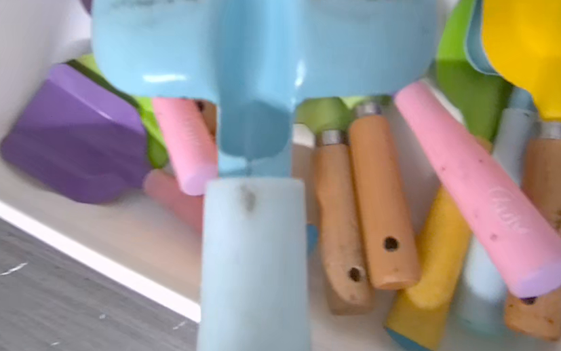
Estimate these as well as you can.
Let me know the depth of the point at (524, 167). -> about 21.7 cm
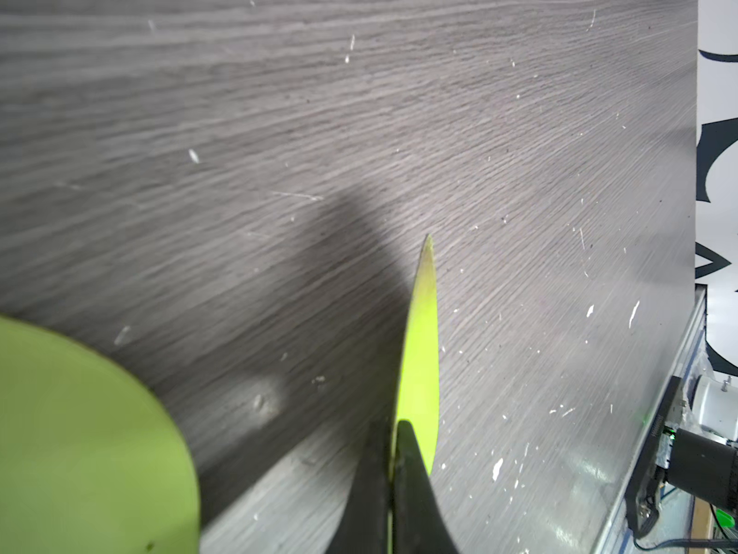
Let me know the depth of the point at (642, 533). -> about 34.9 cm
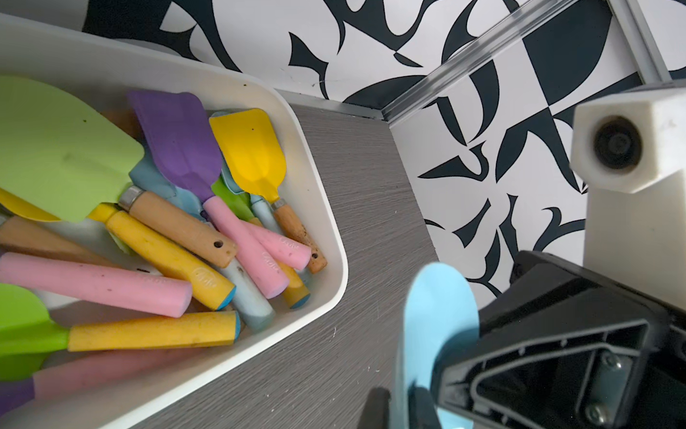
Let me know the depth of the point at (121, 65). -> about 29.5 cm
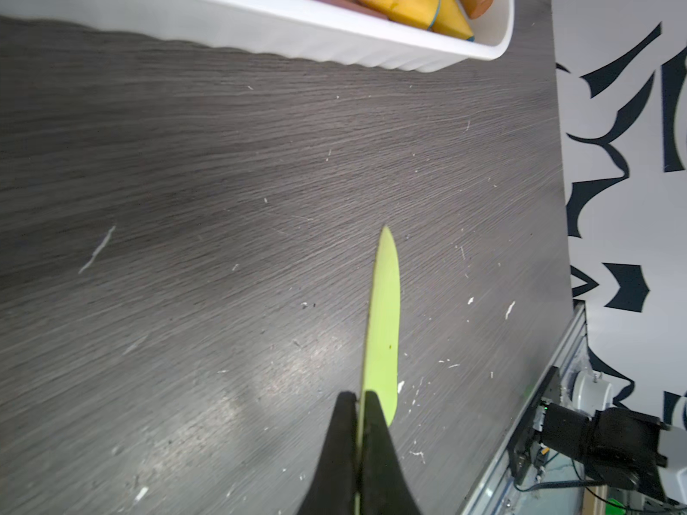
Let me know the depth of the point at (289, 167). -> about 18.8 cm
